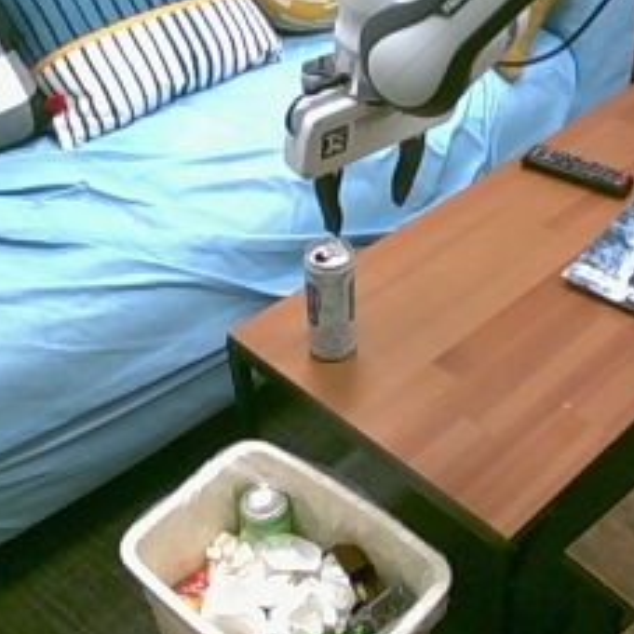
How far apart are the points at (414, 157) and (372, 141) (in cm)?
8.5
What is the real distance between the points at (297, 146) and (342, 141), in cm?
4.6
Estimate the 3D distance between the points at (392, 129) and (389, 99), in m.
0.194
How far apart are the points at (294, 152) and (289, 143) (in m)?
0.010
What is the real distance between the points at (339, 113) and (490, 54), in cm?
17.7
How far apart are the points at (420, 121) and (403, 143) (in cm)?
3.8
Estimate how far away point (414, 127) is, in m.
1.131
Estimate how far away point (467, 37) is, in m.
0.864
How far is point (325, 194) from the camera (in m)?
1.124
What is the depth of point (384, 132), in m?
1.102
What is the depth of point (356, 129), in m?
1.071
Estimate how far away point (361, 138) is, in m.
1.083
